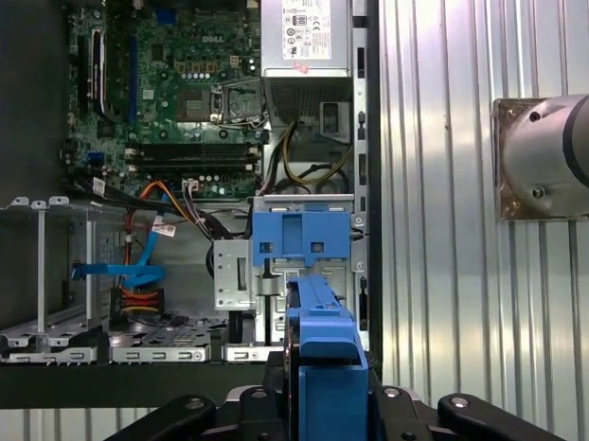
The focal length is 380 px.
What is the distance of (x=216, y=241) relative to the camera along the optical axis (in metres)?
0.321

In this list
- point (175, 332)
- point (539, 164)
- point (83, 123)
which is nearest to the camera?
point (175, 332)

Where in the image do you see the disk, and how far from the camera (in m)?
[319,333], 0.123 m

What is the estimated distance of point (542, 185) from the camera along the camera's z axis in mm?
440

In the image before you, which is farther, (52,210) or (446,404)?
(52,210)

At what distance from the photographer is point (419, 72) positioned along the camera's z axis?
497 millimetres

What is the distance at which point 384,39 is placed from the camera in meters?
0.500

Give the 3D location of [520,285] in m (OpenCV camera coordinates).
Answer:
(0.296, 0.085, 0.488)

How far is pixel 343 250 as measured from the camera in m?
0.313

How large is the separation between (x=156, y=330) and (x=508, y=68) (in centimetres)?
55.1

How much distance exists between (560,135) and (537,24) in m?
0.201

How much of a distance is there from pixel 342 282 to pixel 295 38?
21.7 cm

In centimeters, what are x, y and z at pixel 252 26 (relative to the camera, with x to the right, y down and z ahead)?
(-5.3, -24.4, 47.4)

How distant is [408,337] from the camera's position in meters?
0.486

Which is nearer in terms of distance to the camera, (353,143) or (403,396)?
(403,396)

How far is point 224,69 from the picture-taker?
47.1cm

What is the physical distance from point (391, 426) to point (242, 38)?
1.580 ft

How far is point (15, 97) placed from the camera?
360 millimetres
